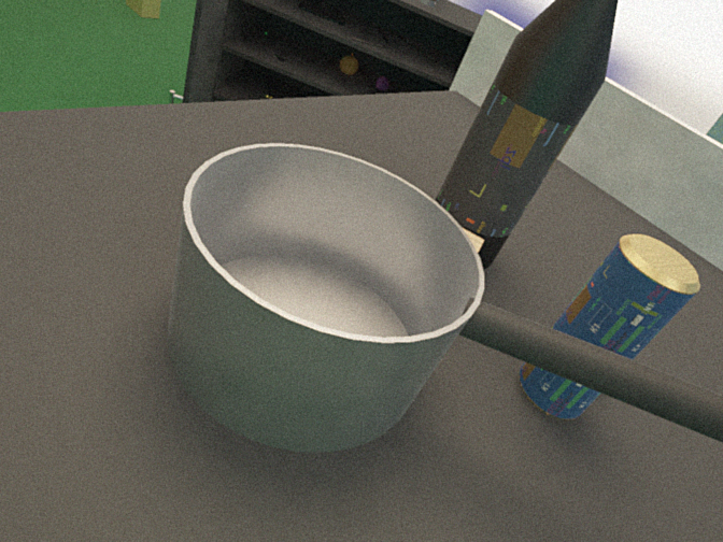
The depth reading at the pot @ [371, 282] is 412 millimetres.
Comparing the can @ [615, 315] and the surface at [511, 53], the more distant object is the surface at [511, 53].
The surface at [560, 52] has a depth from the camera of 374 millimetres.
